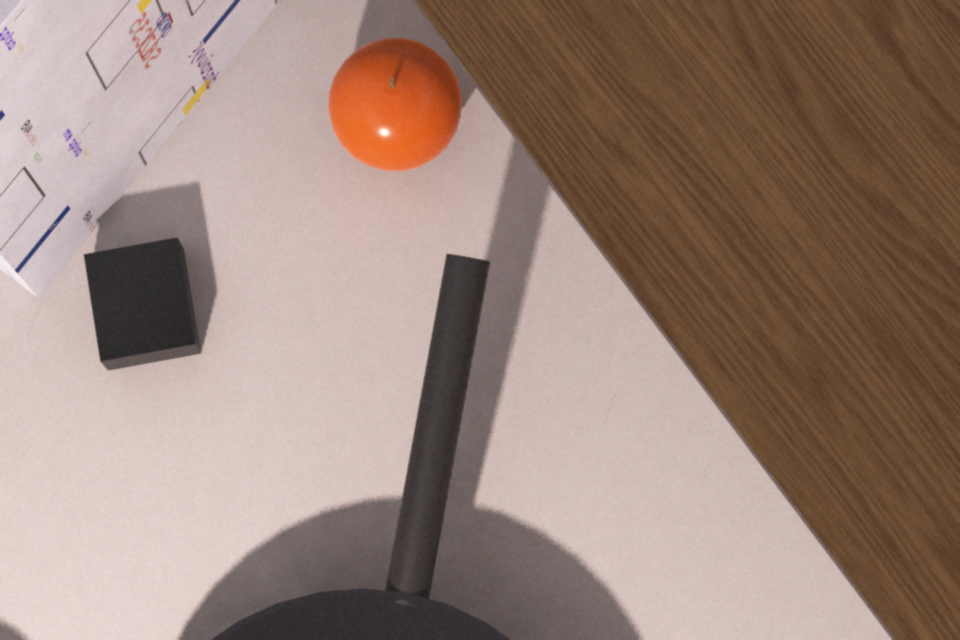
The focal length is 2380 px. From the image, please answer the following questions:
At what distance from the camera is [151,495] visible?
47.65 inches

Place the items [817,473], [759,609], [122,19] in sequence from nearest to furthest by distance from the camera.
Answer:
[122,19], [759,609], [817,473]

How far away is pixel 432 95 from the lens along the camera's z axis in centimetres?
119.2

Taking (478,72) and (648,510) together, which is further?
(478,72)

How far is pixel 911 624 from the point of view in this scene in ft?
6.504

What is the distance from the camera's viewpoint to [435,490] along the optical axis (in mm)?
1157

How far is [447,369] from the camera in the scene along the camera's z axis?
1.156 meters

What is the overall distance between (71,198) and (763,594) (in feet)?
1.307

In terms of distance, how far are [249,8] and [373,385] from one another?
8.06 inches

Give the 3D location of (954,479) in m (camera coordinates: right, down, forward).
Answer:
(0.401, 0.135, 2.007)

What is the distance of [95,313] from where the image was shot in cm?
120.4

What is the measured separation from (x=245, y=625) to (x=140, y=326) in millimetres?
164

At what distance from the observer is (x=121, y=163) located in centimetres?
120.7

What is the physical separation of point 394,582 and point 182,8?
29.5 centimetres

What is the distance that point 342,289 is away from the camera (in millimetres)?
1232

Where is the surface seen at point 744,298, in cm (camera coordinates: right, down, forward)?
(22.7, -1.8, 204.0)

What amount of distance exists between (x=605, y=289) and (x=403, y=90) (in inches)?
5.88

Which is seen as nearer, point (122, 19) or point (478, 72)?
point (122, 19)

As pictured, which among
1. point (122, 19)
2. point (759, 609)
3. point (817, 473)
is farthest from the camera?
point (817, 473)

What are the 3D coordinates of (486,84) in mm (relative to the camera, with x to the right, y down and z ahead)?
(6, -206, 2081)

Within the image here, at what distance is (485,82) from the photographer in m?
2.081

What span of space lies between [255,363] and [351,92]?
0.489ft
